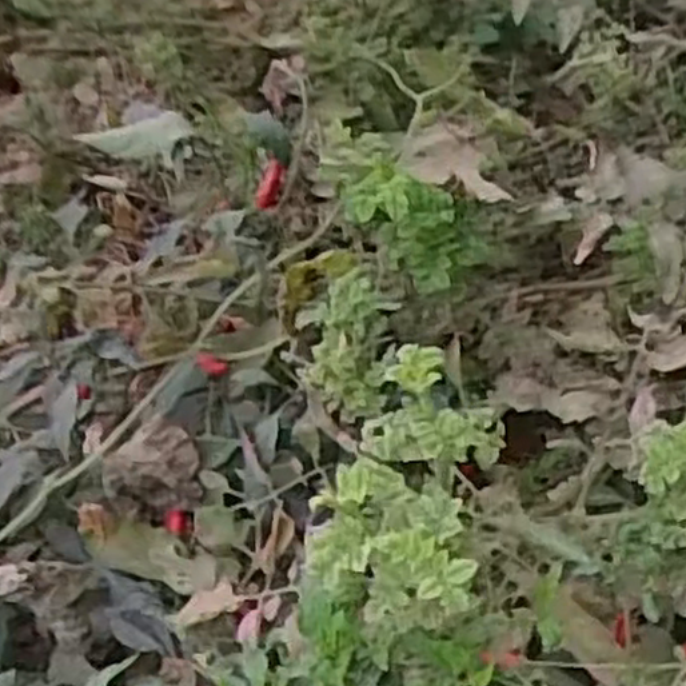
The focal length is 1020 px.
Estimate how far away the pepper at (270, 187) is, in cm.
63.5
